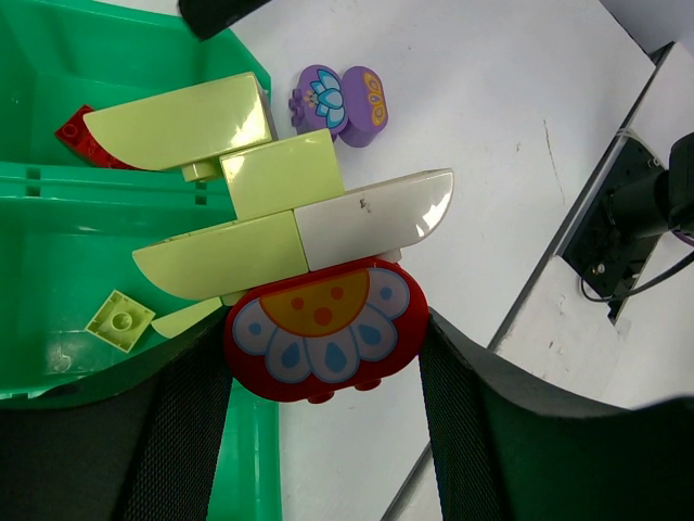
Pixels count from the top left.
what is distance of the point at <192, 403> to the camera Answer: 0.101m
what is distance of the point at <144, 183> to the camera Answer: 0.253m
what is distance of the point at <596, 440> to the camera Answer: 0.046m
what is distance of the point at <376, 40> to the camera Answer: 0.423m
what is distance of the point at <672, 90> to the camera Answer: 0.552m
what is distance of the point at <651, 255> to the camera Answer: 0.503m
